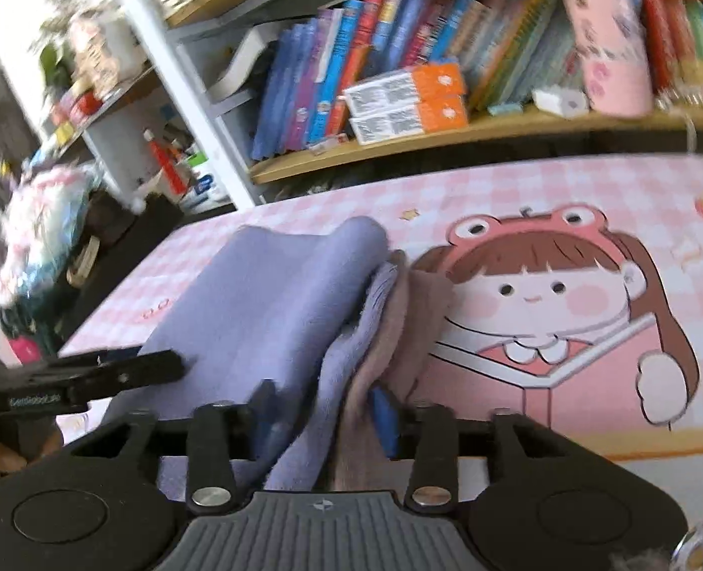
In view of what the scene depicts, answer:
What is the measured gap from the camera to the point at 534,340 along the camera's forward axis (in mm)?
199

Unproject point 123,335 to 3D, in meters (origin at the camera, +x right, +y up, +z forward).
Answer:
(-0.278, -0.060, 0.396)

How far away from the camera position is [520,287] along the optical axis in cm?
23.5

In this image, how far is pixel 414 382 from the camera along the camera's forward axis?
203mm

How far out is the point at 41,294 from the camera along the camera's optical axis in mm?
492

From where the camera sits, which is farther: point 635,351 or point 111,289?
point 111,289

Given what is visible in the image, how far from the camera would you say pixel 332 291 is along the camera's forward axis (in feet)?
0.634

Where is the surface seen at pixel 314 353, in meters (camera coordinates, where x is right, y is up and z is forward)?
(-0.017, -0.032, 0.176)

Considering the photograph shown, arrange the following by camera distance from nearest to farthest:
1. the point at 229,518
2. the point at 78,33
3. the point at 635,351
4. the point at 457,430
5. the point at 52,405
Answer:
the point at 229,518 → the point at 457,430 → the point at 52,405 → the point at 635,351 → the point at 78,33

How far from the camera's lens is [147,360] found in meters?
0.187

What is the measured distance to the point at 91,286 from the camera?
526 mm

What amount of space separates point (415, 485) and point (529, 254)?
0.239 meters

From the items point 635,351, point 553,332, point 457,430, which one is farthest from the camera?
point 553,332

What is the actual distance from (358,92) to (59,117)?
779mm

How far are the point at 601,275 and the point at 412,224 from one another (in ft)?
0.595

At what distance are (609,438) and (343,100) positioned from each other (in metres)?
0.501

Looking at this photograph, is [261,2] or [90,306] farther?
[90,306]

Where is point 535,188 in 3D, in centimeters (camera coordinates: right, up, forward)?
(17.9, 9.4, 32.3)

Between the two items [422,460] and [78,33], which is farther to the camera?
[78,33]

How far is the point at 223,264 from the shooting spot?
0.798 feet

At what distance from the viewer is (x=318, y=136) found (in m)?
0.536

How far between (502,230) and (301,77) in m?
0.375

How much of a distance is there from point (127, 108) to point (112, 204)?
1.204 ft
